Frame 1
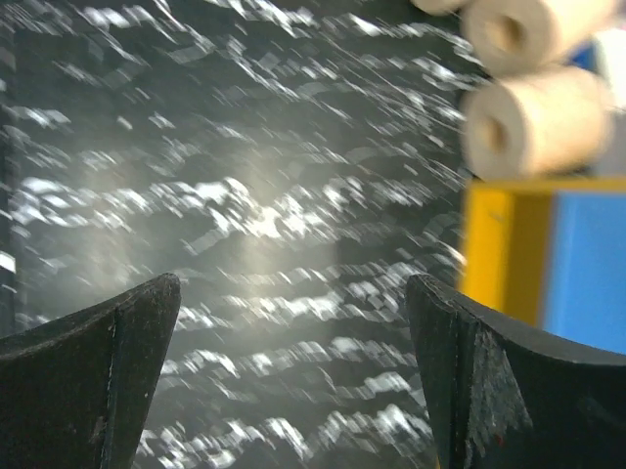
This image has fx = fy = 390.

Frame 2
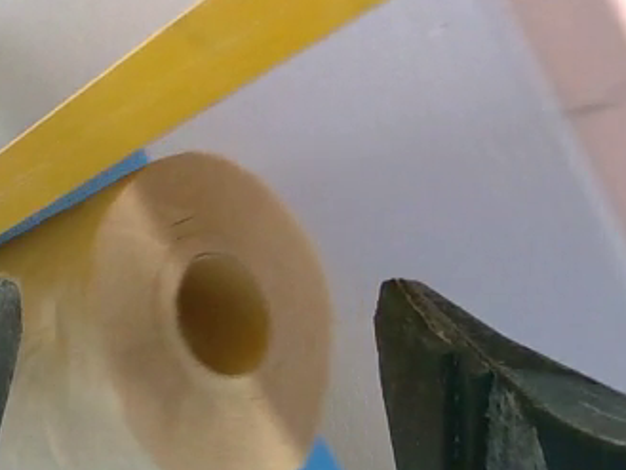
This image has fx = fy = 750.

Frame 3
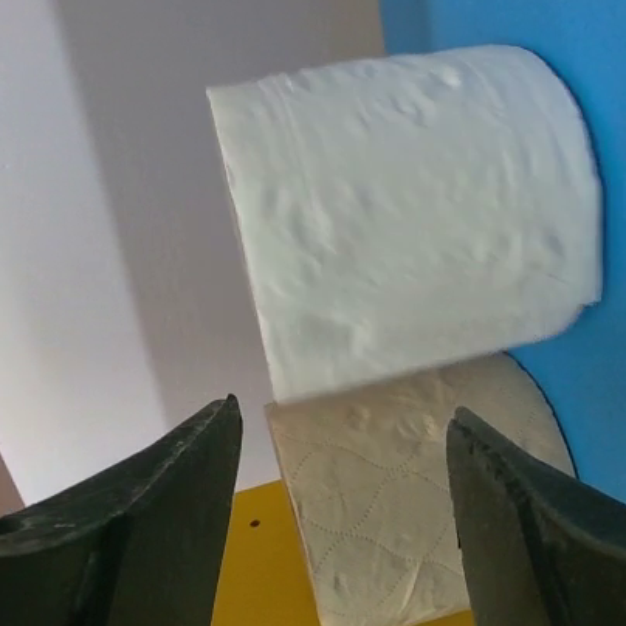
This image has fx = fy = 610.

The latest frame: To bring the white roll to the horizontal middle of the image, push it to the left.
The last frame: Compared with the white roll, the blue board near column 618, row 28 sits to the right in the photo.
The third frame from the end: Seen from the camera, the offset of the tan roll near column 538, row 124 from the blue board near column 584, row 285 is 40mm to the left, 160mm up and 11mm forward.
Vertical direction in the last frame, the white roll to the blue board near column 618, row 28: up.
